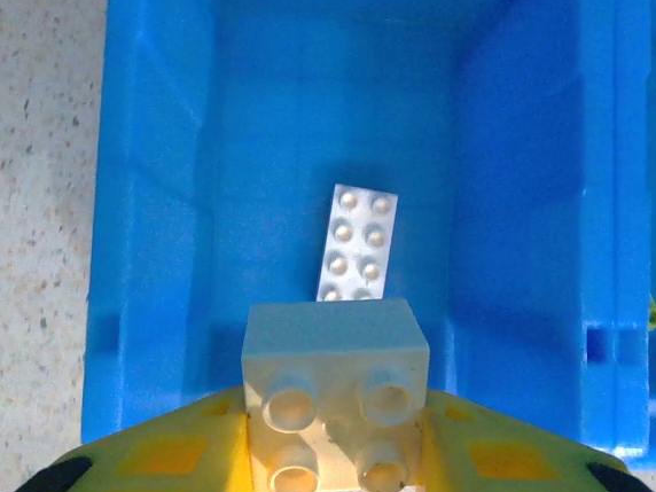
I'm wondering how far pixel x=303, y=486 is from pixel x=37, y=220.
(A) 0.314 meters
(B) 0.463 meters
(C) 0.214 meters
C
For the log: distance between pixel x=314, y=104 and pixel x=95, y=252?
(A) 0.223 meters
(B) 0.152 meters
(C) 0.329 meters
B
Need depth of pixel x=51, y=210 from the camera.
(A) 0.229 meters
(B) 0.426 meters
A
